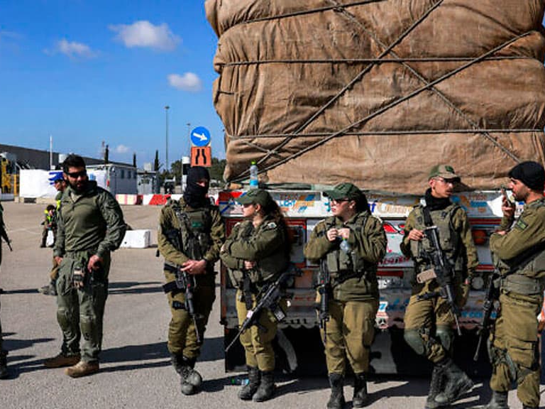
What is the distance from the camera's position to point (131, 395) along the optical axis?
4570 mm

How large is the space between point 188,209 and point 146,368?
1.69 metres

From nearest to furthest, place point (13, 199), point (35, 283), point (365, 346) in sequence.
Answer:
point (365, 346) < point (35, 283) < point (13, 199)

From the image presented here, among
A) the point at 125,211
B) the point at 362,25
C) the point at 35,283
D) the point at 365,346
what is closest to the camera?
the point at 365,346

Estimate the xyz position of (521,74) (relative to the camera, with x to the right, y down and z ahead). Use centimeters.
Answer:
(223, -116, 488)

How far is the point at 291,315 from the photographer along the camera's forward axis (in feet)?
15.6

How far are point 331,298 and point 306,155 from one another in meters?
1.52

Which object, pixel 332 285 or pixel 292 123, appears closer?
pixel 332 285

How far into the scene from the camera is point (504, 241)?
3871 mm

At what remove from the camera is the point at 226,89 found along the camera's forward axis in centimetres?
529

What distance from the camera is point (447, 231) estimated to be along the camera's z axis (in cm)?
430

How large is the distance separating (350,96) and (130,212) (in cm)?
2520

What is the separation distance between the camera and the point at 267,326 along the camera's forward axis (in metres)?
4.48

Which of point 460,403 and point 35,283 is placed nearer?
point 460,403

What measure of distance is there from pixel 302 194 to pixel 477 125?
173 centimetres

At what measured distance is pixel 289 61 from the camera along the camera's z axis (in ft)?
16.7

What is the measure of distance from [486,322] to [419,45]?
2500 millimetres

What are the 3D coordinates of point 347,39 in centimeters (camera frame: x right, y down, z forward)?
(69, -151, 502)

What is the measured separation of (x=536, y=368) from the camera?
3.83m

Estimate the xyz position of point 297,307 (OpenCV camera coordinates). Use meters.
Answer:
(0.22, 0.89, 4.77)

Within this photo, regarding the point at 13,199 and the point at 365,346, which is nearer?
the point at 365,346

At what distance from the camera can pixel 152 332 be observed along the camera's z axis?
6617mm

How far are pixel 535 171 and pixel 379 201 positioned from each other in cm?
133
